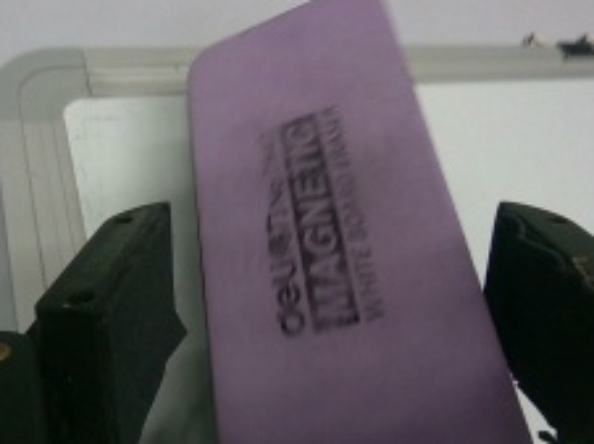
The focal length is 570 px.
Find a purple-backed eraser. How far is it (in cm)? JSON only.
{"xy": [374, 432], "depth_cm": 8.2}
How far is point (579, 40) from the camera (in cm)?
25.8
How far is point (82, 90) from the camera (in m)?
0.15
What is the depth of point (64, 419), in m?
0.07
